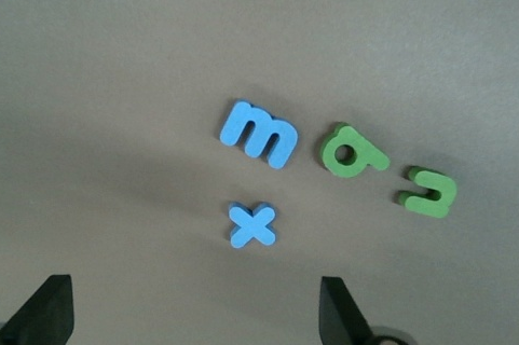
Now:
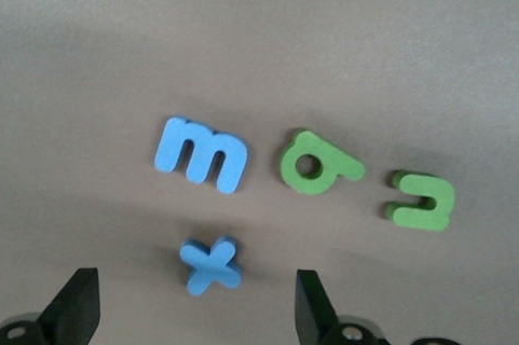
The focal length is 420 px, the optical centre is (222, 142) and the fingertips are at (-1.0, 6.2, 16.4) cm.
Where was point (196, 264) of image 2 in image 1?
[241, 222]
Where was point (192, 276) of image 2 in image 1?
[236, 232]
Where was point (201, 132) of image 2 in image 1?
[262, 116]
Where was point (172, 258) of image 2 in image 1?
[221, 215]
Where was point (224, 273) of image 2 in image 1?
[263, 232]
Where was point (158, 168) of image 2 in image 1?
[222, 142]
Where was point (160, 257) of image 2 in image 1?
[210, 213]
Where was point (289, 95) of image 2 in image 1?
[335, 93]
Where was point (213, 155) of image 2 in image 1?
[269, 136]
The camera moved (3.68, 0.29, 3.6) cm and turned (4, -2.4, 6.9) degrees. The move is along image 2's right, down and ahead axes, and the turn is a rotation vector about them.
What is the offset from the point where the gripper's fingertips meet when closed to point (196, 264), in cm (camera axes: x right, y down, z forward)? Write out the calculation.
Same point in image 1: (241, 222)
Lens distortion: small
Corrected for the turn = (241, 222) rotated by (-4, 2.4, -6.9) degrees = (271, 249)
Disparity in x = 271 - 196 = 75 px
Pixels from centre = 271 - 222 = 49 px
Depth = (focal length · move right - pixels from centre · move ahead) / disparity = (420 · 3.68 - 49 · 3.6) / 75 = (1545.6 - 176.4) / 75 = 1369.2 / 75 = 18.3 cm
Right of the camera = (x - centre x) · depth / focal length = (196 - 222) · 18.3 / 420 = -1.1 cm
Down from the camera = (y - centre y) · depth / focal length = (264 - 142) · 18.3 / 420 = 5.3 cm
From the fingertips = (right, down, depth) - fingertips = (-1.1, 5.3, 18.3) - (-1.0, 6.2, 16.4) = (-0.1, -0.9, 1.9) cm
Would the fingertips close on that exact spot? no
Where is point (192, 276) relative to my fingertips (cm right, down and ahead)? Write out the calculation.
Same point in image 1: (236, 232)
Lens distortion: small
Corrected for the turn = (236, 232) rotated by (-4, 2.4, -6.9) degrees = (267, 260)
Disparity in x = 267 - 192 = 75 px
Pixels from centre = 267 - 222 = 45 px
Depth = (focal length · move right - pixels from centre · move ahead) / disparity = (420 · 3.68 - 45 · 3.6) / 75 = (1545.6 - 162) / 75 = 1383.6 / 75 = 18.4 cm
Right of the camera = (x - centre x) · depth / focal length = (192 - 222) · 18.4 / 420 = -1.3 cm
Down from the camera = (y - centre y) · depth / focal length = (276 - 142) · 18.4 / 420 = 5.9 cm
From the fingertips = (right, down, depth) - fingertips = (-1.3, 5.9, 18.4) - (-1.0, 6.2, 16.4) = (-0.3, -0.3, 2.0) cm
Would the fingertips close on that exact spot? no
